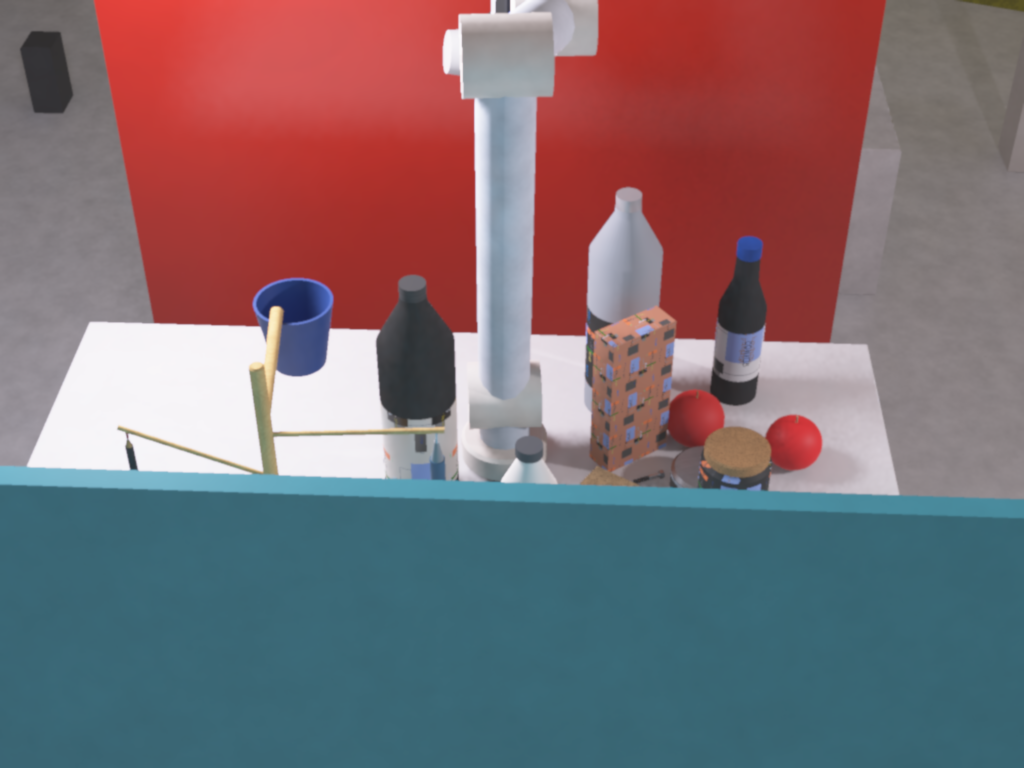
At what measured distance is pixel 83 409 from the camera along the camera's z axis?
1966mm

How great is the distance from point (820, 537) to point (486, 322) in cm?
67.2

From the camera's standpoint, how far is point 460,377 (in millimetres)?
2016

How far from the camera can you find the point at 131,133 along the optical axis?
7.392ft

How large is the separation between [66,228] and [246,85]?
5.874 feet

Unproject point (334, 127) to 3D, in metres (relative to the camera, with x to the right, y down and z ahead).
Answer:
(-0.258, -0.373, 2.230)

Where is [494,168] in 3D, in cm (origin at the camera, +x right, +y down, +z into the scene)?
(-1.8, -21.6, 153.8)

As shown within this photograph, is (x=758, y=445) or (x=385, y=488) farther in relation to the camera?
(x=758, y=445)

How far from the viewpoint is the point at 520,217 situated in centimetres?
159.1

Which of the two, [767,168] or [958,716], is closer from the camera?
[958,716]

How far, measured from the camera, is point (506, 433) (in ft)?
6.022

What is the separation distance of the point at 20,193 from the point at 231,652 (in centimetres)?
300.1

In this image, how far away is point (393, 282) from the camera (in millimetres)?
2400

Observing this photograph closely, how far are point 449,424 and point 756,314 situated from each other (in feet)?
1.378

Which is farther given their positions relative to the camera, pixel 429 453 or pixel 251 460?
pixel 251 460

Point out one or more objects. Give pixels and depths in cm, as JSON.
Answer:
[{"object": "box", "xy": [631, 388], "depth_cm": 180.6}]

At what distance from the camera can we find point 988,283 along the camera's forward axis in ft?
11.939

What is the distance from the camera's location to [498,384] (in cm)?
177.9
